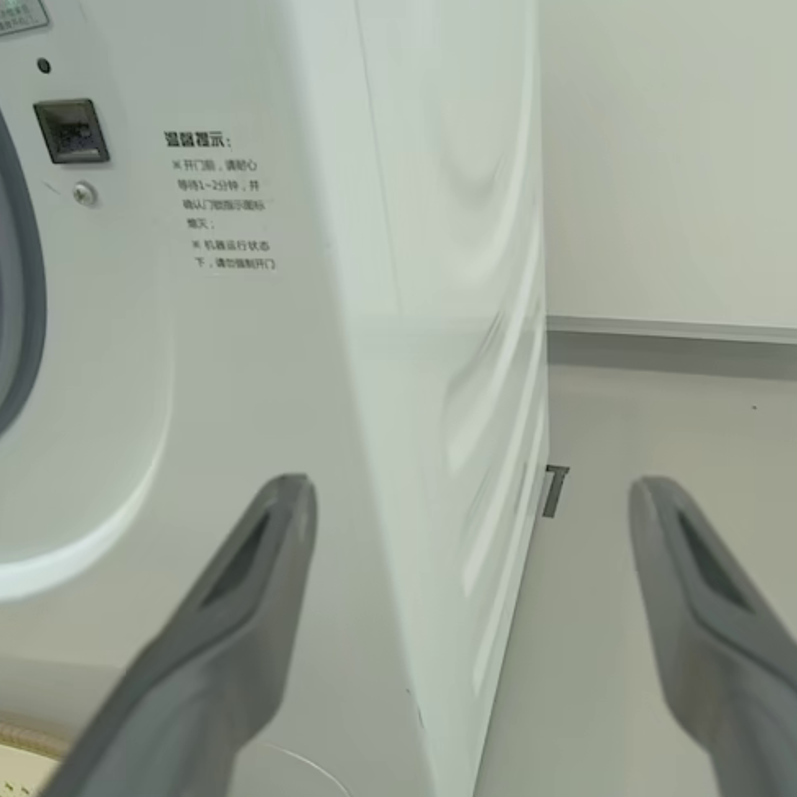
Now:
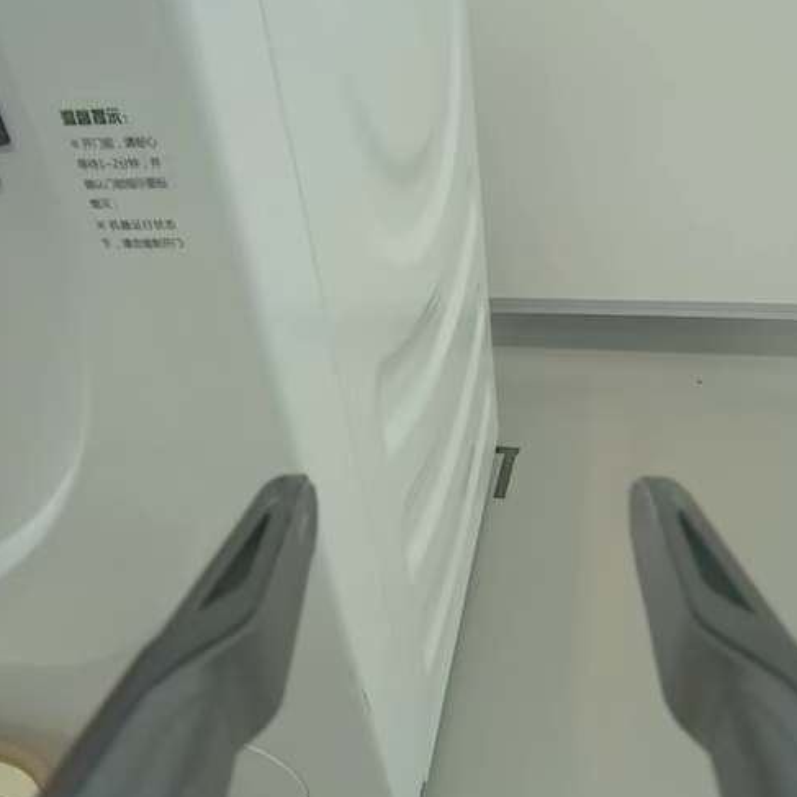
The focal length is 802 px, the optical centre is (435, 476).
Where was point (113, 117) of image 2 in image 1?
[216, 140]
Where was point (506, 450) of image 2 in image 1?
[556, 469]
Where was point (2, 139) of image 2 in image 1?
[102, 157]
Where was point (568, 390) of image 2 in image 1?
[621, 410]
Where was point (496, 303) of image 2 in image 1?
[554, 321]
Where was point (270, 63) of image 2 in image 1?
[366, 88]
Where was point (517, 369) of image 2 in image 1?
[575, 388]
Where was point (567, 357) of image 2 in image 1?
[620, 377]
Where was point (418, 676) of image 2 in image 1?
[467, 695]
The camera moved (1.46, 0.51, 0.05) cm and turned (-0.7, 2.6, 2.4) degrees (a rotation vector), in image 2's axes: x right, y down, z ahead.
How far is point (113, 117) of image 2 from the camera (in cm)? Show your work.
Same point in image 1: (216, 140)
Lens distortion: small
Corrected for the turn = (216, 140) rotated by (0.7, -2.6, -2.4) degrees = (161, 134)
Disparity in x = 161 - 113 = 48 px
Pixels from centre = 161 - 435 = -274 px
Depth = (focal length × move right - pixels from centre × move ahead) / disparity = (802 × 1.46 - (-274) × 0.05) / 48 = (1170.92 - (-13.7)) / 48 = 1184.62 / 48 = 24.7 cm
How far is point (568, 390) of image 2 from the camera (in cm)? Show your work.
Same point in image 1: (621, 410)
Lens distortion: small
Corrected for the turn = (621, 410) rotated by (0.7, -2.6, -2.4) degrees = (580, 394)
Disparity in x = 580 - 568 = 12 px
Pixels from centre = 580 - 435 = 145 px
Depth = (focal length × move right - pixels from centre × move ahead) / disparity = (802 × 1.46 - 145 × 0.05) / 12 = (1170.92 - 7.25) / 12 = 1163.67 / 12 = 97.0 cm
